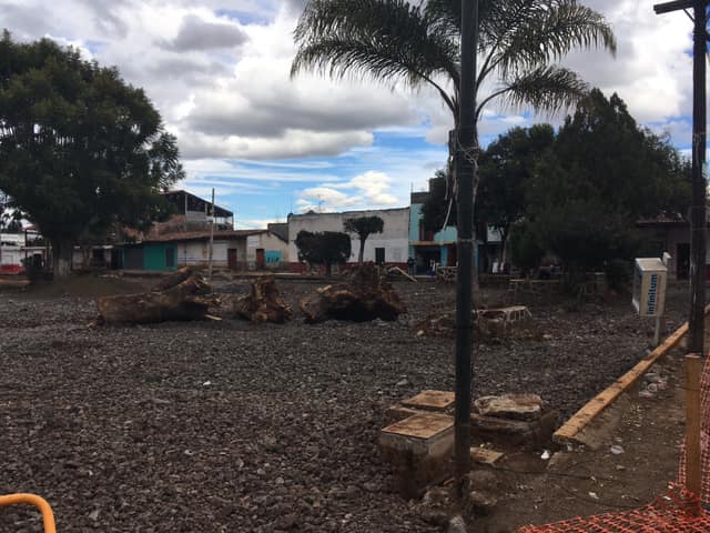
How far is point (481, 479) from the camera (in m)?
4.176
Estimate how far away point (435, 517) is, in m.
3.783
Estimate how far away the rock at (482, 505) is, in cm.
383.0
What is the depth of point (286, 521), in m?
3.752
